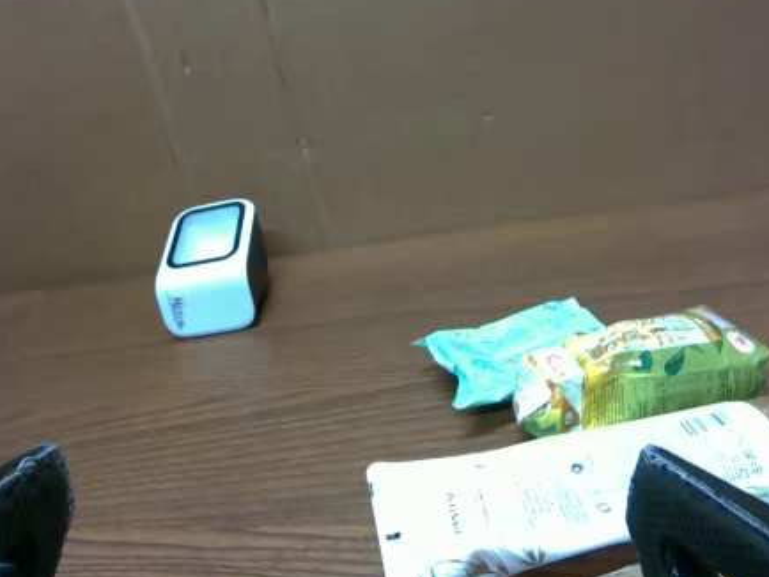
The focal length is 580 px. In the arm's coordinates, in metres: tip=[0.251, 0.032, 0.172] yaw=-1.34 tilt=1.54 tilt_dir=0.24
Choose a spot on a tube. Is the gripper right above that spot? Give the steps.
Tube: at (484, 515)
Going straight down, the gripper lands: below the picture
Offset right in the picture: about 0.030 m
Offset up in the picture: about 0.114 m
Picture right, in the arm's axes = (cos(yaw), sin(yaw)) = (cos(-1.34), sin(-1.34)) = (0.229, -0.973)
Picture up, in the arm's axes = (-sin(yaw), cos(yaw)) = (0.973, 0.229)
Move = offset right * picture right + offset up * picture up = 0.030 * (0.229, -0.973) + 0.114 * (0.973, 0.229) = (0.118, -0.003) m
Target = tip + move = (0.251, 0.032) + (0.118, -0.003) = (0.369, 0.029) m
Length of the move = sqrt(0.118^2 + (-0.003)^2) = 0.118 m
Lined up (within 0.02 m)? 0.118 >= 0.02, so no
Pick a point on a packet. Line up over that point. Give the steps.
Packet: at (649, 367)
Going straight down, the gripper lands: below the picture
Offset right in the picture: about 0.131 m
Offset up in the picture: about 0.179 m
Picture right, in the arm's axes = (cos(yaw), sin(yaw)) = (cos(-1.34), sin(-1.34)) = (0.229, -0.973)
Picture up, in the arm's axes = (-sin(yaw), cos(yaw)) = (0.973, 0.229)
Move = offset right * picture right + offset up * picture up = 0.131 * (0.229, -0.973) + 0.179 * (0.973, 0.229) = (0.204, -0.086) m
Target = tip + move = (0.251, 0.032) + (0.204, -0.086) = (0.455, -0.054) m
Length of the move = sqrt(0.204^2 + (-0.086)^2) = 0.221 m
Lined up already (within 0.02 m)? 0.221 >= 0.02, so no
